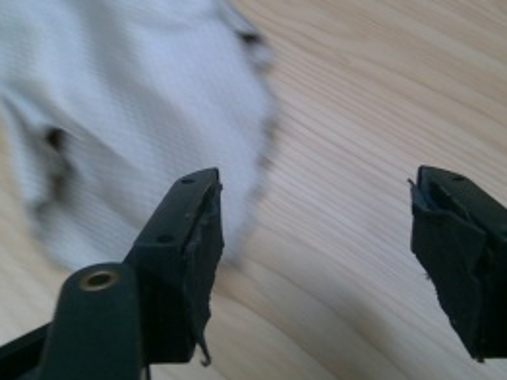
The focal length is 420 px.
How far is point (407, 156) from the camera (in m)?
0.155
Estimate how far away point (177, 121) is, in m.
0.167
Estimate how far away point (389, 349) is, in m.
0.120
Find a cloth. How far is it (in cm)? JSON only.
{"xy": [126, 99], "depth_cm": 17.4}
